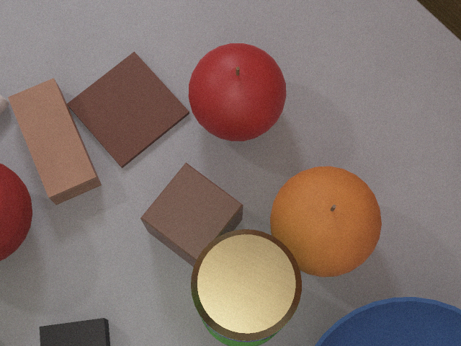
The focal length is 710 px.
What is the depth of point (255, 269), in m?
0.42
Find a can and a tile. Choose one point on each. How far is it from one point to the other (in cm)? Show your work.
Can: at (245, 287), depth ≈ 41.8 cm
Tile: at (128, 109), depth ≈ 57.4 cm
Gap across the image ≈ 15.0 cm
Depth gap = 57.4 − 41.8 = 15.6 cm
Straight-line distance = √(gap across the image² + depth gap²) = √(15.0² + 15.6²) = 21.6 cm
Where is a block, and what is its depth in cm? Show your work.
Pixel: (54, 141)
Opposite edges: (30, 88), (77, 196)
Span in pixels = √((77 − 30)² + (196 − 88)²) = 118 px
Real span ≈ 9.2 cm
Depth = focal length × real span / span in pixels = 710 × 9.2 / 118 = 55.4 cm
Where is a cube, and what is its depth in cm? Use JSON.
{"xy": [191, 214], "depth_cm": 50.2}
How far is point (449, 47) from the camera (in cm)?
59.4
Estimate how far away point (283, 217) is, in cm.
49.3
